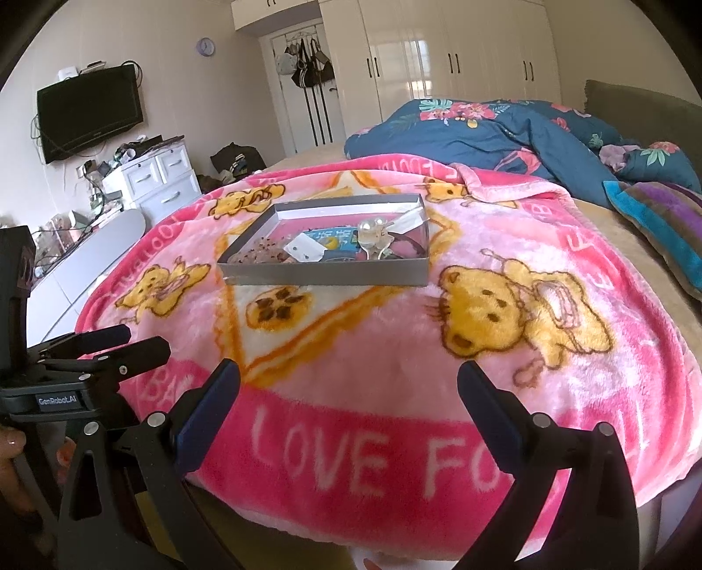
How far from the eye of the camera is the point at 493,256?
13.21 inches

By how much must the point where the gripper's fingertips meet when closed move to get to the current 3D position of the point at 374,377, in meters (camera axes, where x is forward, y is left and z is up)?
(0.094, -0.021, -0.040)

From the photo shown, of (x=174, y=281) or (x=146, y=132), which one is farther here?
(x=146, y=132)

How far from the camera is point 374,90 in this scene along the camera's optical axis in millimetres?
2149

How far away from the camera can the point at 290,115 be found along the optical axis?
9.738 ft

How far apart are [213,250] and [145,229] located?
1045 millimetres

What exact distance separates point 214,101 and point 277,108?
4.066 ft

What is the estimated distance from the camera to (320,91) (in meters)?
2.703

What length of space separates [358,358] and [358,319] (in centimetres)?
5.3

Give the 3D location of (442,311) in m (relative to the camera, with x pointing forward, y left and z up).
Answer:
(0.279, -0.101, -0.025)

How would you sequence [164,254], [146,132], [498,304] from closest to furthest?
[498,304], [164,254], [146,132]

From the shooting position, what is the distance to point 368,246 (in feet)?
1.114

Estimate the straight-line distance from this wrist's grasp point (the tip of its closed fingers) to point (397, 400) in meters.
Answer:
0.098

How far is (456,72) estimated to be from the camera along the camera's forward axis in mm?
1822

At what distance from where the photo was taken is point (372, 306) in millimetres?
303

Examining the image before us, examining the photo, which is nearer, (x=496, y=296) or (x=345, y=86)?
(x=496, y=296)

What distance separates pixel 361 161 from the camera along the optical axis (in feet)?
2.300

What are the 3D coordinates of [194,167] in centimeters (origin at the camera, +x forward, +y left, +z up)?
(184.3, 130.7, 101.9)

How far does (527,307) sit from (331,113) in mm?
3462

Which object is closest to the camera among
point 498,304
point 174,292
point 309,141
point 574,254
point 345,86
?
point 498,304

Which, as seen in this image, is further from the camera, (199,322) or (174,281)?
(174,281)

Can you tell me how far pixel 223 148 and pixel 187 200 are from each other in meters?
0.969

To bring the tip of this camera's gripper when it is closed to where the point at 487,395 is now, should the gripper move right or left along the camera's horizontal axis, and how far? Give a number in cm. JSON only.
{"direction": "right", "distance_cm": 4.7}

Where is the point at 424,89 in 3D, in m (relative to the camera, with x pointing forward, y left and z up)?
(2.037, -0.734, 1.943)

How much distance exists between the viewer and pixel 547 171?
1.699 ft

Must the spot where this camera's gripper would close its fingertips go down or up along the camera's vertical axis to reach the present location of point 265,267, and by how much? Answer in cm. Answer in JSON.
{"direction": "up", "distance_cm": 6.4}

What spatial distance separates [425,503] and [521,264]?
313mm
